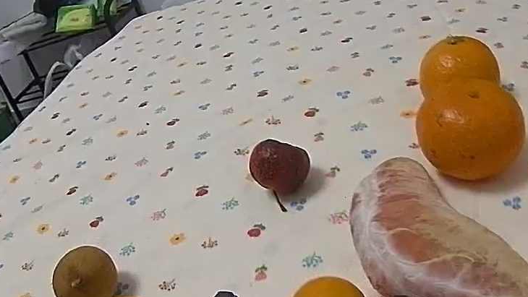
To crop the small orange fruit at x=470, y=127 out of this picture while leaving the brown round fruit at x=84, y=280 in, which edge, right or left, should the crop come from?
Right

If you stood where the camera is, facing the same way, which way, left or right, would you turn your head to look straight at the small orange fruit at x=470, y=127?
Right

